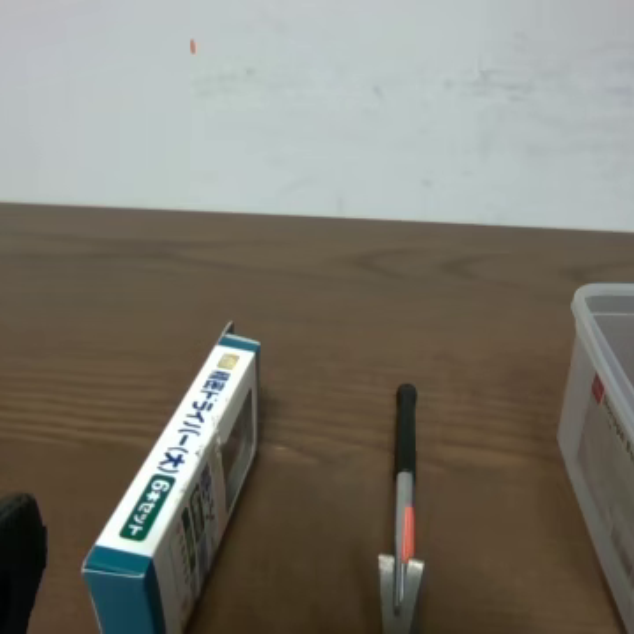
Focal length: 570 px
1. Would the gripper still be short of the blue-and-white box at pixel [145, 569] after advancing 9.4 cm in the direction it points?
No.
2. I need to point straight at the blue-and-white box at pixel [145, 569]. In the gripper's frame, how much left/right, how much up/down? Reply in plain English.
In the gripper's frame, pointing the fingers straight at the blue-and-white box at pixel [145, 569] calls for a shift of 7.0 cm left and 8.2 cm down.
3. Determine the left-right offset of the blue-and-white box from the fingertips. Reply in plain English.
Laterally, the blue-and-white box lies away from the gripper tips by 7.0 cm left.
